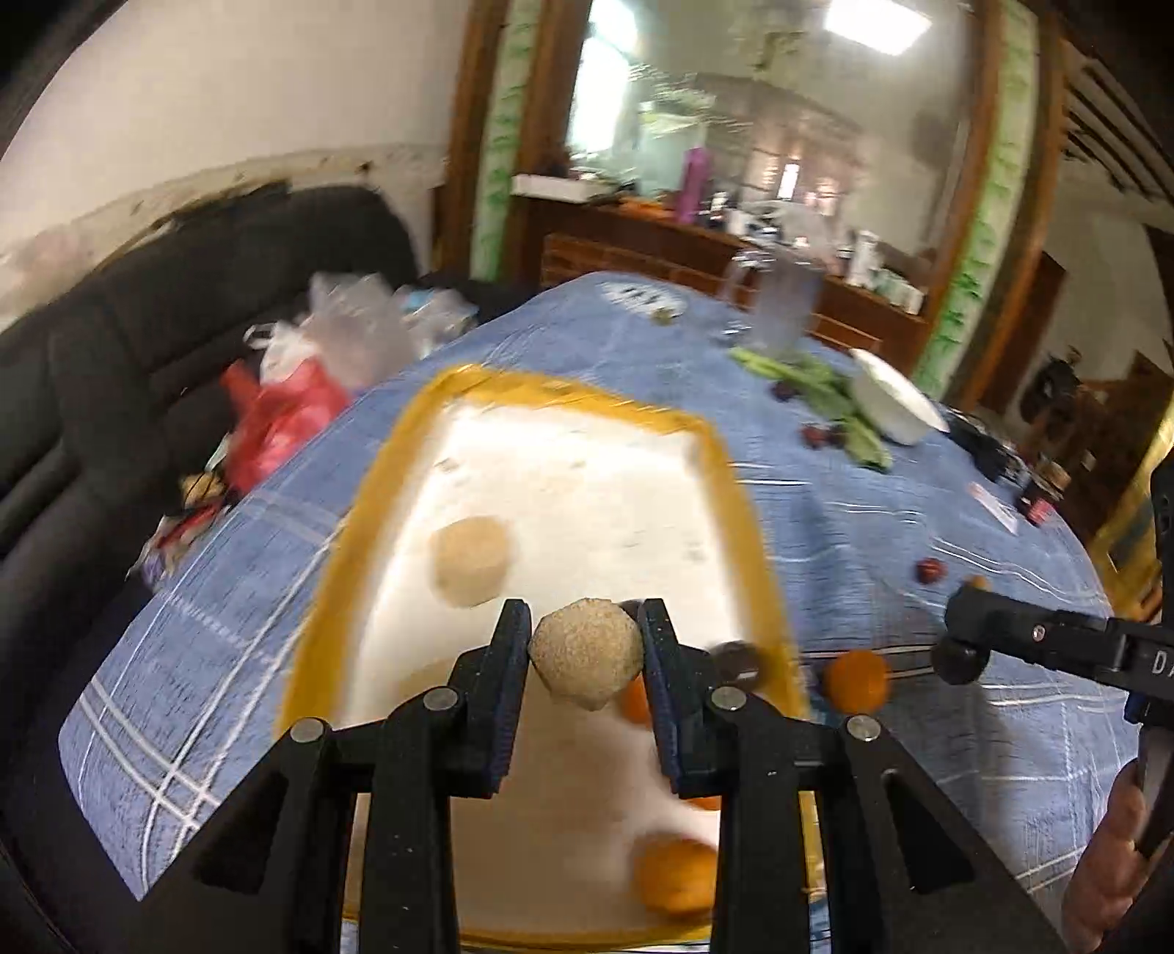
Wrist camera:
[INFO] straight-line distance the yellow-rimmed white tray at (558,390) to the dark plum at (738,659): 20.4 cm
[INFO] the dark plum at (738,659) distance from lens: 18.3 cm
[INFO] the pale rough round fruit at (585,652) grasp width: 2.8 cm
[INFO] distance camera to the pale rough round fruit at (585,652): 10.5 cm
